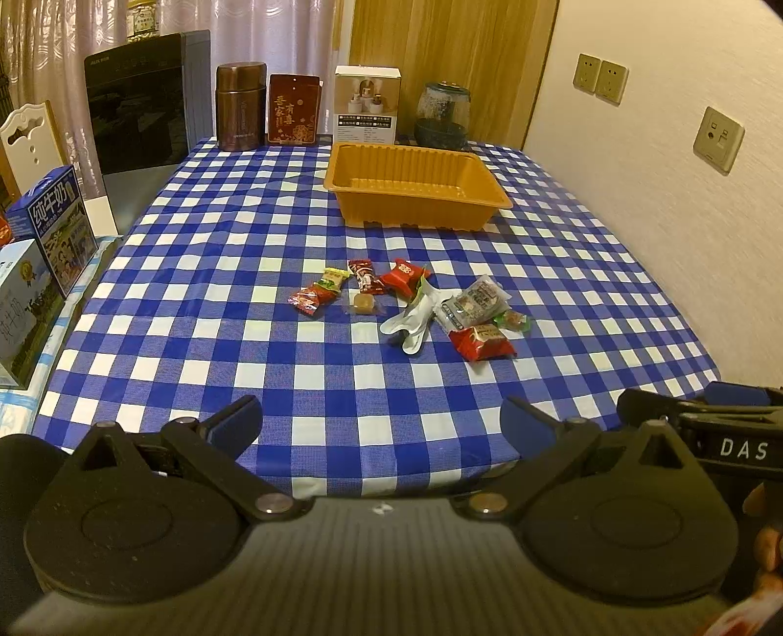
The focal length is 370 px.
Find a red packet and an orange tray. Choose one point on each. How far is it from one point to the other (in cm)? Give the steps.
Red packet: at (482, 341), depth ≈ 33.8 cm
Orange tray: at (381, 173), depth ≈ 64.0 cm
Difference in the image plane ≈ 29.6 cm
Depth difference = 64.0 − 33.8 = 30.2 cm
Straight-line distance = √(difference in the image plane² + depth difference²) = √(29.6² + 30.2²) = 42.3 cm
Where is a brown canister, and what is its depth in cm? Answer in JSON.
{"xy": [240, 96], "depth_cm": 61.7}
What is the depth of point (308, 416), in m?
0.29
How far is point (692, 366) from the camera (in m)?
0.38
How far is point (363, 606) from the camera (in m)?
0.04
